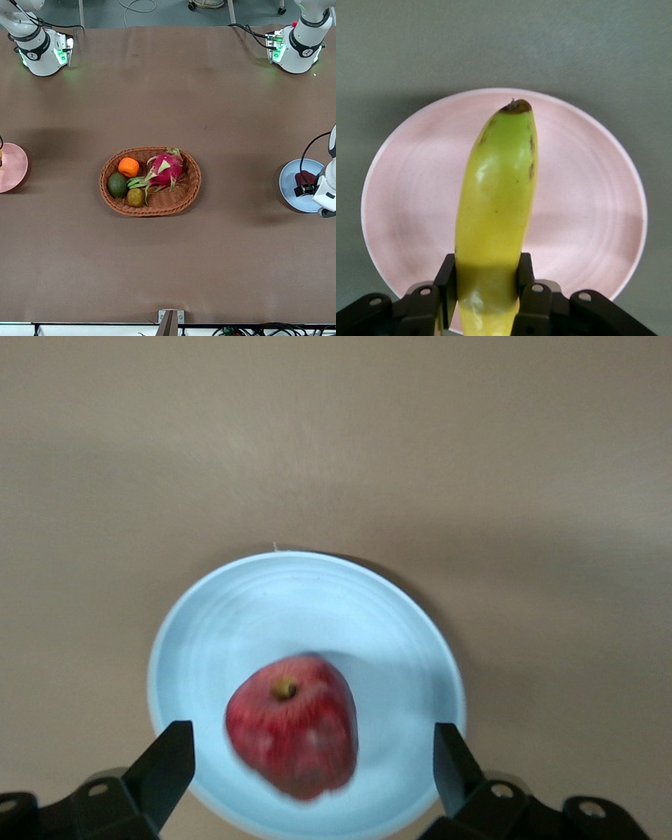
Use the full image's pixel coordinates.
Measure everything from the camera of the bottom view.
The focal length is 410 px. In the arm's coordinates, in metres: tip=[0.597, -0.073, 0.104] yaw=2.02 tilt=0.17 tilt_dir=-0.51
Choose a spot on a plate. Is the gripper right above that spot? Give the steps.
Plate: pixel (263, 597)
Where the gripper would land: (334, 691)
Offset right in the picture ≈ -0.051 m
Offset up in the picture ≈ 0.042 m
Picture right, in the arm's axes = (cos(yaw), sin(yaw)) = (cos(2.02), sin(2.02)) = (-0.434, 0.901)
Picture up, in the arm's axes = (-sin(yaw), cos(yaw)) = (-0.901, -0.434)
Move = offset right · picture right + offset up · picture up = -0.051 · (-0.434, 0.901) + 0.042 · (-0.901, -0.434) = (-0.016, -0.064) m
New position = tip + move = (0.597, -0.073) + (-0.016, -0.064) = (0.581, -0.137) m
Length of the move = √((-0.016)² + (-0.064)²) = 0.066 m
Lined up (within 0.02 m)? 0.066 ≥ 0.02, so no
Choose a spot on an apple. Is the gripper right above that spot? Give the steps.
Apple: pixel (294, 723)
Where the gripper would land: (334, 691)
Offset right in the picture ≈ -0.017 m
Offset up in the picture ≈ -0.010 m
Picture right, in the arm's axes = (cos(yaw), sin(yaw)) = (cos(2.02), sin(2.02)) = (-0.434, 0.901)
Picture up, in the arm's axes = (-sin(yaw), cos(yaw)) = (-0.901, -0.434)
Move = offset right · picture right + offset up · picture up = -0.017 · (-0.434, 0.901) + (-0.010) · (-0.901, -0.434) = (0.016, -0.011) m
New position = tip + move = (0.597, -0.073) + (0.016, -0.011) = (0.613, -0.084) m
Length of the move = √(0.016² + (-0.011)²) = 0.019 m
Lined up (within 0.02 m)? 0.019 < 0.02, so yes
